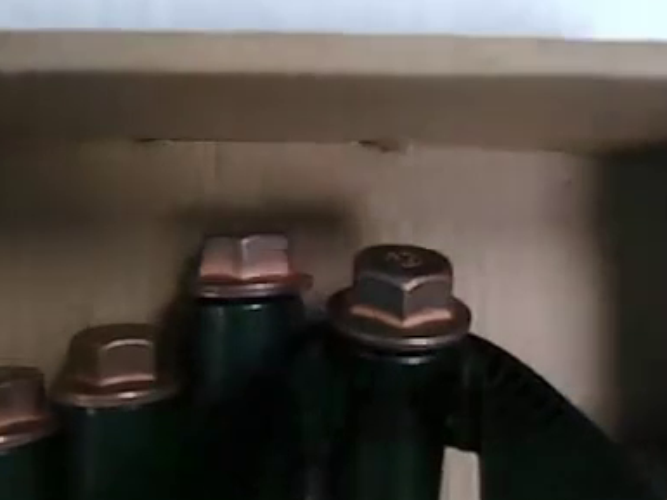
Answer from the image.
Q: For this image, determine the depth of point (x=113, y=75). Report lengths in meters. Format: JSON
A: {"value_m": 0.086}
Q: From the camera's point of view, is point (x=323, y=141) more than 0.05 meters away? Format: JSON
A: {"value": true}
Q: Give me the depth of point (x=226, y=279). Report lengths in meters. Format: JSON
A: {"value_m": 0.118}
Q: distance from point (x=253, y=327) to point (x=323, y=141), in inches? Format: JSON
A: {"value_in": 1.3}
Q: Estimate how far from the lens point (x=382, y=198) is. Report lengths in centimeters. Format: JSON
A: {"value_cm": 13.2}
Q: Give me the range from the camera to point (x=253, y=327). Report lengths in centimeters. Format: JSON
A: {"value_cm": 11.7}
